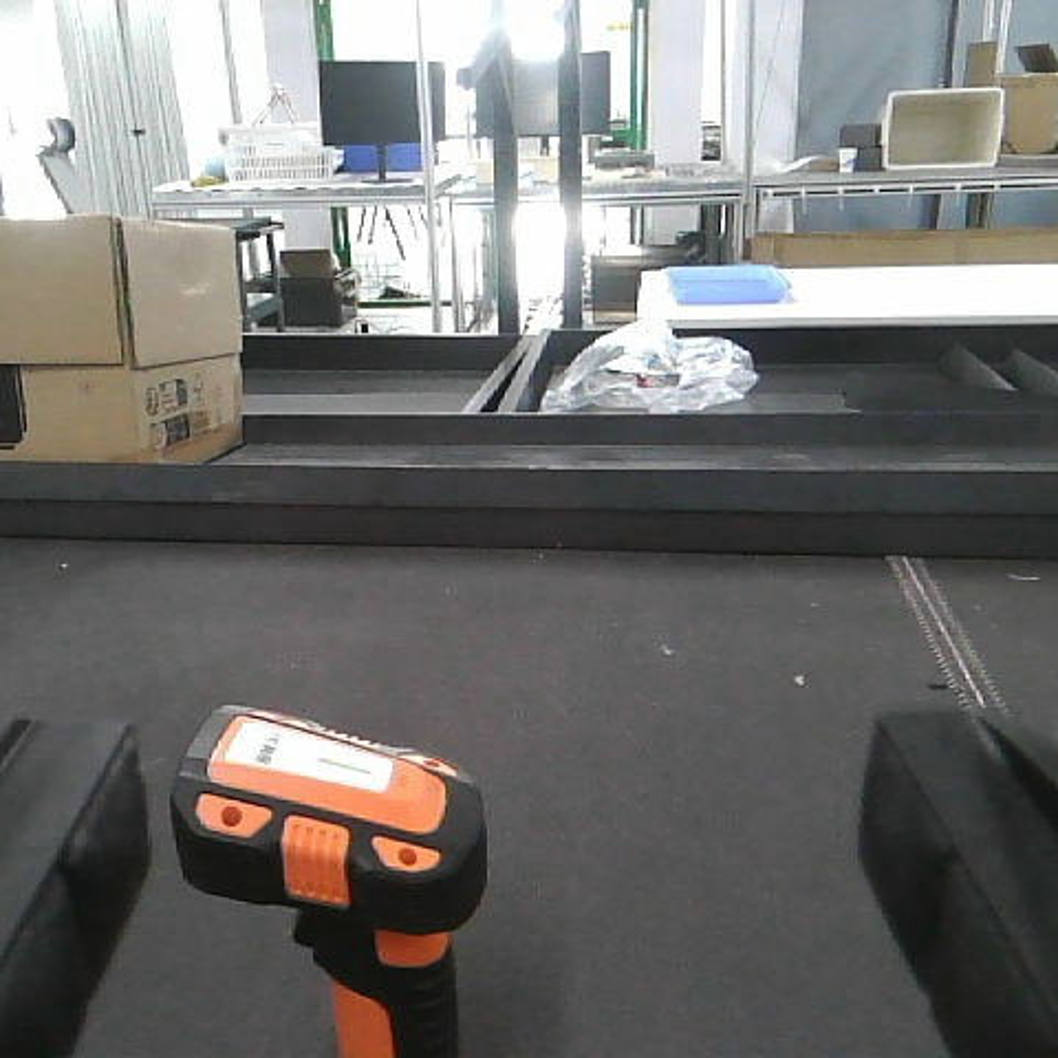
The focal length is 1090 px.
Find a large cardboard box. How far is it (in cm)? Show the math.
Pixel: (76, 340)
Opposite edges: (15, 221), (15, 457)
Span in the image = 457 - 221 = 236 px
Physical span ≈ 22.6 cm
Depth = focal length * physical span / span in the image = 1090 * 22.6 / 236 = 104.4 cm
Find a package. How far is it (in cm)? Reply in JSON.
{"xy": [686, 380], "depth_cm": 152.9}
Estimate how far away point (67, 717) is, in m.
0.739
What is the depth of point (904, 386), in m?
1.519
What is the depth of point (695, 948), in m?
0.515
